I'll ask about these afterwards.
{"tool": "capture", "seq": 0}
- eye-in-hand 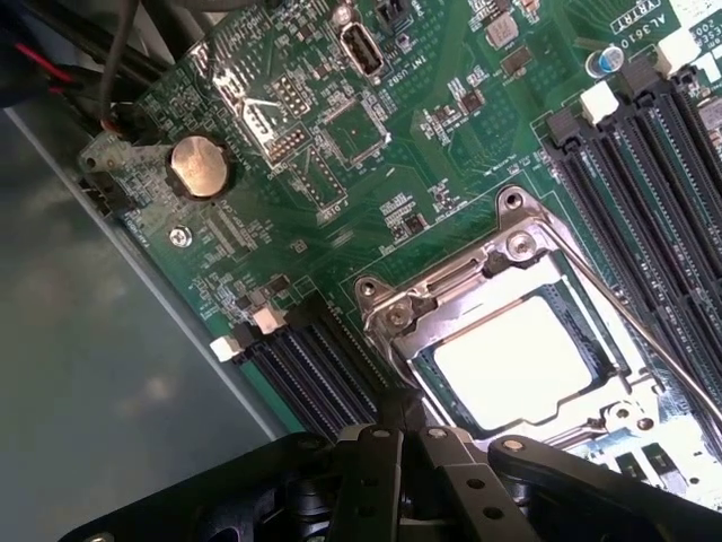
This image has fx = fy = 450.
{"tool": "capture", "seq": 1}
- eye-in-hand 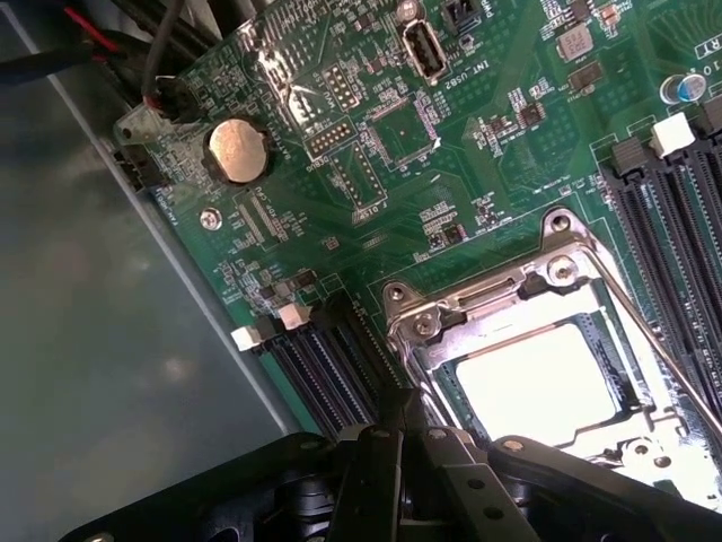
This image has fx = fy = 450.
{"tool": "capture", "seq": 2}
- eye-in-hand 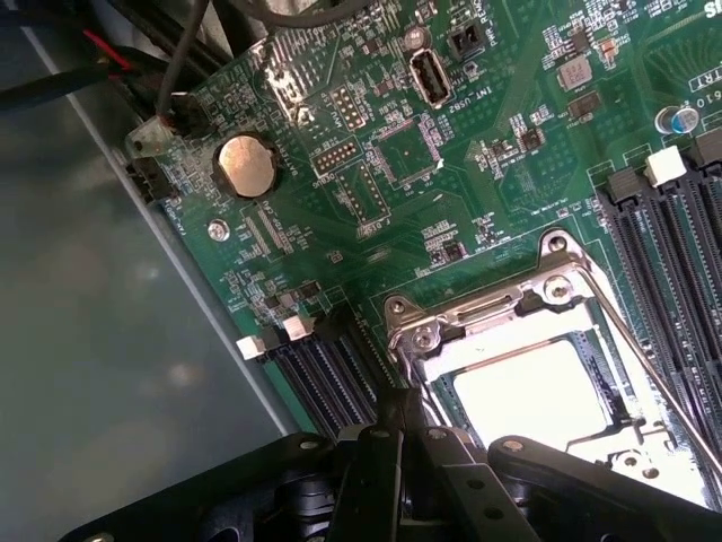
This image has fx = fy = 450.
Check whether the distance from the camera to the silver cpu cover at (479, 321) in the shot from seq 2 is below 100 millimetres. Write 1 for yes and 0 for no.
0
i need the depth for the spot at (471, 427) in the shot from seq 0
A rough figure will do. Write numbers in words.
One hundred sixty-three millimetres.
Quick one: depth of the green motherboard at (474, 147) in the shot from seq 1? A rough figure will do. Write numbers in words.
One hundred thirty millimetres.
